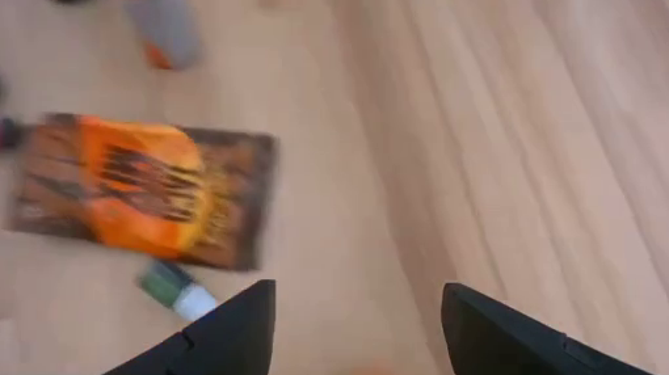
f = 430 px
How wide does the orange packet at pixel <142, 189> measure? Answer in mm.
approximately 71 mm
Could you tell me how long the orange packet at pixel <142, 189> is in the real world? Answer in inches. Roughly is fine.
approximately 5 in
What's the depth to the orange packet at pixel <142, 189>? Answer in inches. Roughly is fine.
approximately 9 in
